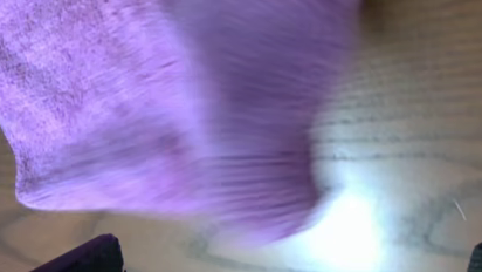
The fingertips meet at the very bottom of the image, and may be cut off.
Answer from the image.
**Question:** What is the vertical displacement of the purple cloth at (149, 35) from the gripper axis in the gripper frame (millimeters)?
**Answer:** 33 up

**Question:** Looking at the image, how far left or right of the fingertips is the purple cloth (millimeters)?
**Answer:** 78 to the left

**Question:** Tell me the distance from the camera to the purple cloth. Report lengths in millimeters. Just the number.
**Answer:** 203

